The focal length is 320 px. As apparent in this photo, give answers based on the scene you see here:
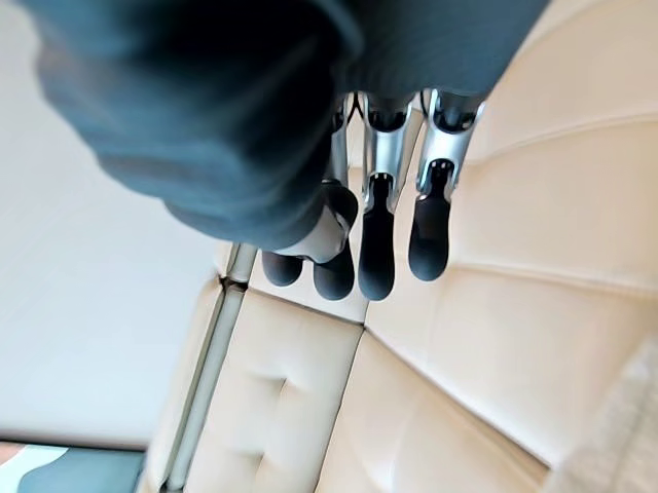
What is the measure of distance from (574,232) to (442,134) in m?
0.345

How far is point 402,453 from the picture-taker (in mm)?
512

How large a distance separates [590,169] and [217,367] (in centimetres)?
84.5

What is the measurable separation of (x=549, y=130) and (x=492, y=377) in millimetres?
321

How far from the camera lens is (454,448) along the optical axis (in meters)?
0.427

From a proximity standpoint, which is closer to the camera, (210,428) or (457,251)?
(457,251)

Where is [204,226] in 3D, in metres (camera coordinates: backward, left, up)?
(-0.061, 0.021, 0.007)

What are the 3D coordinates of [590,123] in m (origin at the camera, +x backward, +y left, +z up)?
(-0.376, -0.317, 0.160)

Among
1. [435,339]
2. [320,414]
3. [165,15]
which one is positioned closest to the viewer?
[165,15]

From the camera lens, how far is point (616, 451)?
29.4cm

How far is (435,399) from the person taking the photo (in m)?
0.479

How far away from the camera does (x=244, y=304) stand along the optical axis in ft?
2.816

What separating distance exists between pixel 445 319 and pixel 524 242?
154 millimetres

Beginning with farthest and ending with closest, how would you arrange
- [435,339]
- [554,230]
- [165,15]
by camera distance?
[435,339], [554,230], [165,15]

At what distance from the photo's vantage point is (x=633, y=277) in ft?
1.024

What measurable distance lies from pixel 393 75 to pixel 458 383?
466 mm

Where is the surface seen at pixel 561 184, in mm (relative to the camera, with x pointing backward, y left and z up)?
(-386, -291, 92)

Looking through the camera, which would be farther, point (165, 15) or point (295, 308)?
point (295, 308)

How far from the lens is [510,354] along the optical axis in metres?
0.386

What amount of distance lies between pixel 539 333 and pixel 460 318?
0.113 m

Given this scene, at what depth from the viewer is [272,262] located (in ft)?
0.375

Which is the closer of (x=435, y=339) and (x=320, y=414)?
(x=435, y=339)

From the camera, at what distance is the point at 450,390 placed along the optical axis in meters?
0.454
